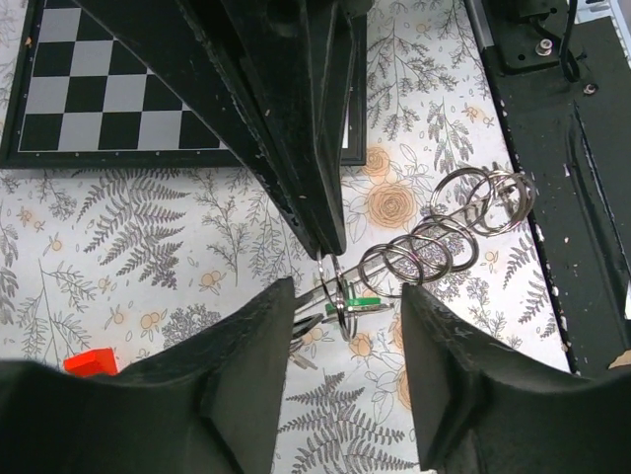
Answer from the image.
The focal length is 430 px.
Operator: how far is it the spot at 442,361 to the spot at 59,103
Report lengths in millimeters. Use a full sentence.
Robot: The spot at 442,361 and the spot at 59,103 sit about 425mm from each other.
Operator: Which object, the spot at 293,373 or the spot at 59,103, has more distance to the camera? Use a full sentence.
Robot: Depth comparison of the spot at 293,373 and the spot at 59,103: the farther is the spot at 59,103.
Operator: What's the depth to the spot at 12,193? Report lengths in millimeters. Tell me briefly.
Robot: The depth of the spot at 12,193 is 403mm.
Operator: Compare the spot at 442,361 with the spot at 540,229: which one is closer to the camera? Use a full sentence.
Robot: Looking at the spot at 442,361 and the spot at 540,229, the camera sits closer to the spot at 442,361.
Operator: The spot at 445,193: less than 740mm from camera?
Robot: yes
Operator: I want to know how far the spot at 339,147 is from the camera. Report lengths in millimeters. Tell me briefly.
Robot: The spot at 339,147 is at a depth of 146mm.
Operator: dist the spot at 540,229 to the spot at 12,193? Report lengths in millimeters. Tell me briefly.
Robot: Straight-line distance, the spot at 540,229 to the spot at 12,193: 462mm.
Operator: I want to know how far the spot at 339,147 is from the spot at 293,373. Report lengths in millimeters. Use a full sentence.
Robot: The direct distance between the spot at 339,147 and the spot at 293,373 works out to 235mm.
